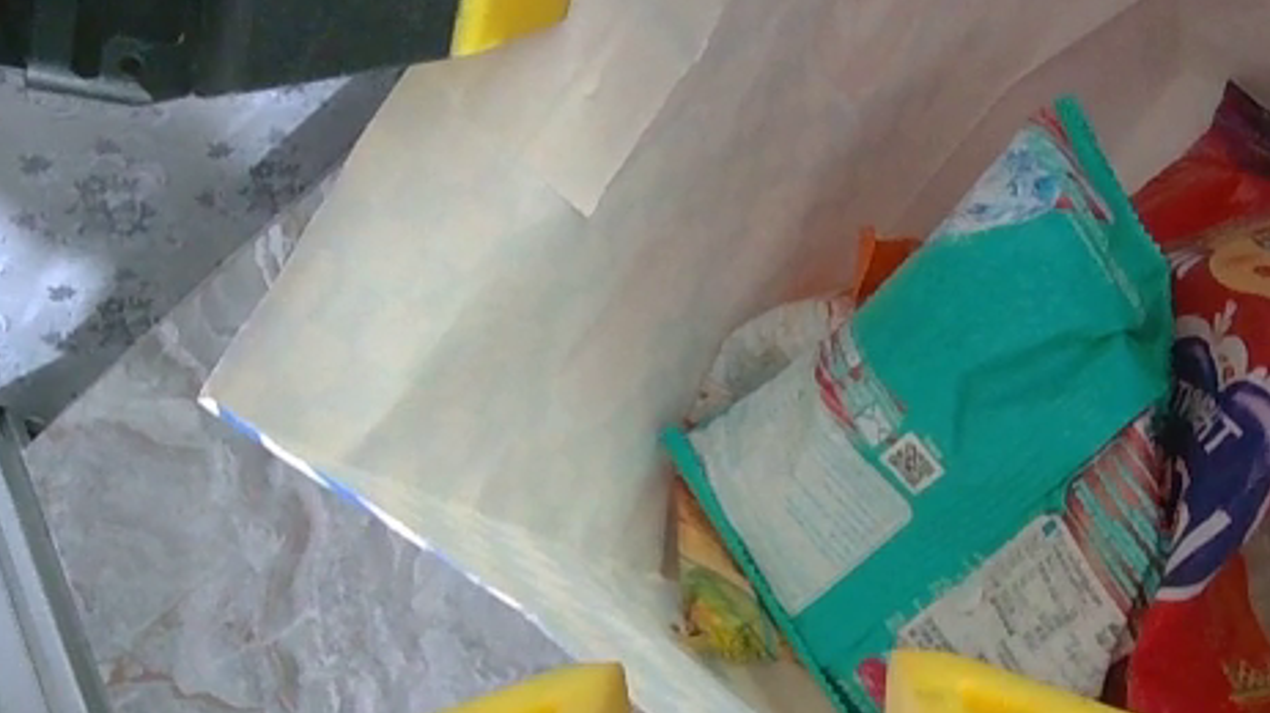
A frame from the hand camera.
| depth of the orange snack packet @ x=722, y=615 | 0.285 m. |
